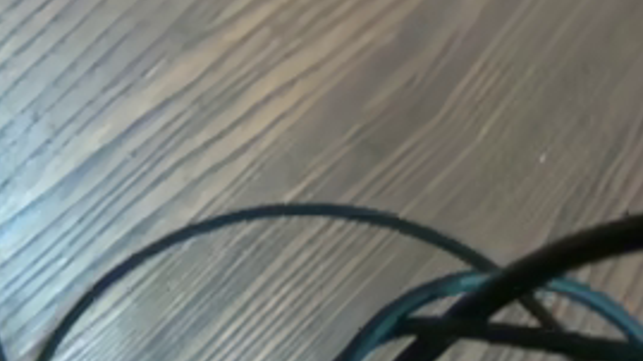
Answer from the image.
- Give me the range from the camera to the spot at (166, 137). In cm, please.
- 29.1 cm
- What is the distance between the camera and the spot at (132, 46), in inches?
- 11.5 in
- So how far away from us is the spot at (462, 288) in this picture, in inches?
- 13.4 in
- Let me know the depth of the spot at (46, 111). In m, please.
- 0.271 m
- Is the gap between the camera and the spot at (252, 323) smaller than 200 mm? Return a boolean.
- false
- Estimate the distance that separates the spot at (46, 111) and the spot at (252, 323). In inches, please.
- 4.4 in
